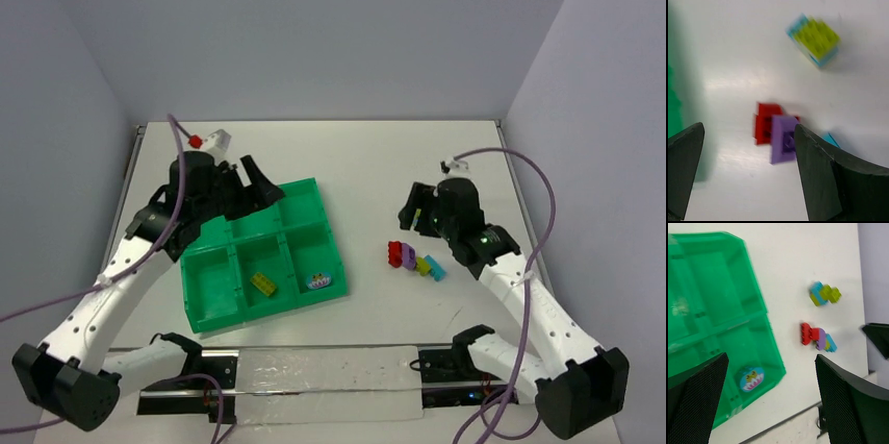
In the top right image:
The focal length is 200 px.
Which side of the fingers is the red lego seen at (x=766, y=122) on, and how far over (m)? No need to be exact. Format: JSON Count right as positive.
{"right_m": 0.02}
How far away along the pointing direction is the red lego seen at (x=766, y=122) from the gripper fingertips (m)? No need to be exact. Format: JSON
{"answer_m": 0.08}
